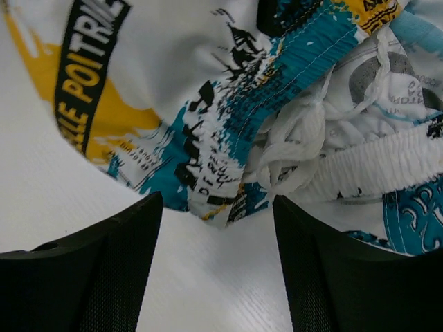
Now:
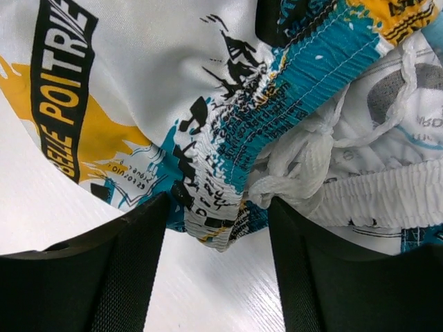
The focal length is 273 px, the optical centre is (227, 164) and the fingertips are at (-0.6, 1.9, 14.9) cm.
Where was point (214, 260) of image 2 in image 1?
[215, 238]
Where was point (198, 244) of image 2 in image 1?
[200, 223]
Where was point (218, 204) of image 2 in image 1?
[220, 181]
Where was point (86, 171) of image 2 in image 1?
[96, 149]
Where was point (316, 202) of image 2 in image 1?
[309, 177]
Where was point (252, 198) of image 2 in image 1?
[251, 180]
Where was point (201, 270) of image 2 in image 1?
[203, 249]
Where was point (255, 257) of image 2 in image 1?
[253, 239]
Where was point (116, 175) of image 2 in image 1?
[123, 151]
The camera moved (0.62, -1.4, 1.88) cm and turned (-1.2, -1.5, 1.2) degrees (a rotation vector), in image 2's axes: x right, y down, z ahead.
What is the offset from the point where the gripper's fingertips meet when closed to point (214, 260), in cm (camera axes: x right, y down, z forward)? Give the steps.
In image 1: (215, 238)
Lens distortion: small
Corrected for the turn = (215, 238) rotated by (1.2, 1.5, -1.2) degrees = (224, 232)
Shift in y = 232 - 260 = -28 px
Pixels from centre = 232 - 164 = 68 px
Depth = (focal length × move down - pixels from centre × move ahead) / shift = (273 × (-1.4) - 68 × 1.88) / (-28) = (-382.2 - 127.84) / (-28) = -510.04 / (-28) = 18.2 cm
Right of the camera = (x - centre x) × depth / focal length = (214 - 227) × 18.2 / 273 = -0.9 cm
Down from the camera = (y - centre y) × depth / focal length = (260 - 164) × 18.2 / 273 = 6.4 cm
Offset = (right, down, depth) - fingertips = (-0.9, 6.4, 18.2) - (-0.6, 1.9, 14.9) = (-0.3, 4.5, 3.3) cm
Is that point where the fingertips would close? no
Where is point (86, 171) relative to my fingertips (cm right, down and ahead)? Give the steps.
In image 1: (96, 149)
Lens distortion: small
Corrected for the turn = (96, 149) rotated by (1.2, 1.5, -1.2) degrees = (104, 146)
Shift in y = 146 - 171 = -25 px
Pixels from centre = 146 - 164 = -18 px
Depth = (focal length × move down - pixels from centre × move ahead) / shift = (273 × (-1.4) - (-18) × 1.88) / (-25) = (-382.2 - (-33.84)) / (-25) = -348.36 / (-25) = 13.9 cm
Right of the camera = (x - centre x) × depth / focal length = (86 - 227) × 13.9 / 273 = -7.2 cm
Down from the camera = (y - centre y) × depth / focal length = (171 - 164) × 13.9 / 273 = 0.4 cm
Offset = (right, down, depth) - fingertips = (-7.2, 0.4, 13.9) - (-0.6, 1.9, 14.9) = (-6.6, -1.5, -1.0) cm
Is that point where the fingertips would close? no
